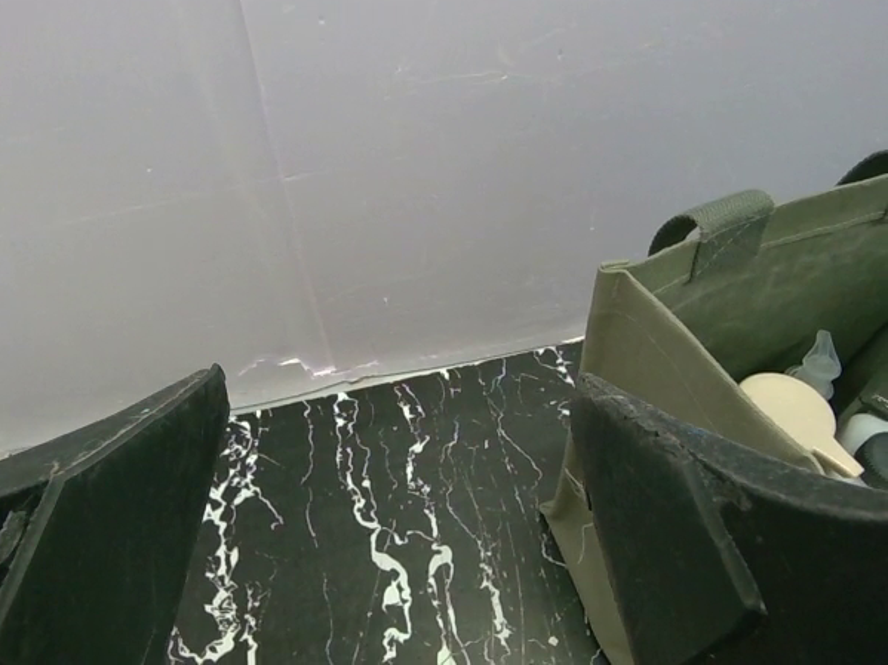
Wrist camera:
How far in the gripper's pointing direction does the bag located at <728, 302> lie beyond the fingertips? Report lengths in inches. No need to be exact. Write numbers in words.
Five inches.
For alignment with the bag located at <728, 302>, what lateral step should the arm take? Report lengths in inches. No need to be exact. Write numbers in words.
Seven inches right.
Is the gripper to the left of the black cap located at <873, 453> in the image?
Yes.
